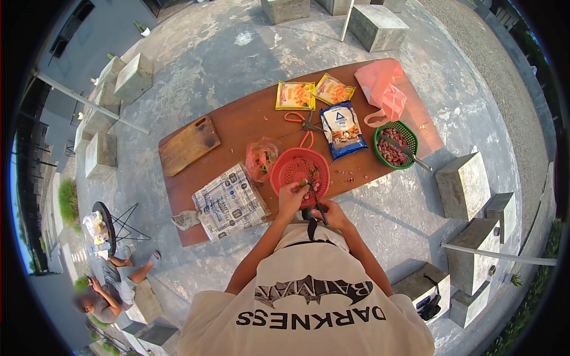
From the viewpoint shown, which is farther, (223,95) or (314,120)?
(223,95)

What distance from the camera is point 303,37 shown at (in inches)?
66.04

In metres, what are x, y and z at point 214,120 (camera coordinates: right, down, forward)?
(-0.382, -0.278, 0.831)

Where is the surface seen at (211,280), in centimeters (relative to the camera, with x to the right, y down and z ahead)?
(-79.1, 105.2, 148.8)

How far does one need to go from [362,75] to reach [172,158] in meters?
1.050

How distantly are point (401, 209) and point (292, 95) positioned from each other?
4.564 feet

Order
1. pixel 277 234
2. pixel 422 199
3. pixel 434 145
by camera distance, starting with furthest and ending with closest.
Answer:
pixel 422 199 > pixel 434 145 > pixel 277 234

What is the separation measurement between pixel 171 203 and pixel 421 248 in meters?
2.157

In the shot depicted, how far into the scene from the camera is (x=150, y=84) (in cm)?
173.9

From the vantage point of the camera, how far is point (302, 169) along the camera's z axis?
0.782 m

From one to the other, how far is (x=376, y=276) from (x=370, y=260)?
0.185 ft

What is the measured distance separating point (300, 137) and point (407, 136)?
524 millimetres

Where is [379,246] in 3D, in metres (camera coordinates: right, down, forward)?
(0.812, 0.650, 1.429)

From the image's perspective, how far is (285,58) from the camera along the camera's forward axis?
1.641m

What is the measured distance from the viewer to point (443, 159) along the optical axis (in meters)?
1.453

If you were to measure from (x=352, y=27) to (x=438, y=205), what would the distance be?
226.6 centimetres

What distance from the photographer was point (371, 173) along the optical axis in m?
0.757

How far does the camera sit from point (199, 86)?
1.677 metres

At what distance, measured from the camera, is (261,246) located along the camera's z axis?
1.563ft

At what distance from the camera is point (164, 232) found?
1550mm

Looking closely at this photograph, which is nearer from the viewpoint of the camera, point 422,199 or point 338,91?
point 338,91

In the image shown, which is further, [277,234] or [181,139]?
[181,139]

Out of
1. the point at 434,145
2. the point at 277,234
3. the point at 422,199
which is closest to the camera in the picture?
the point at 277,234
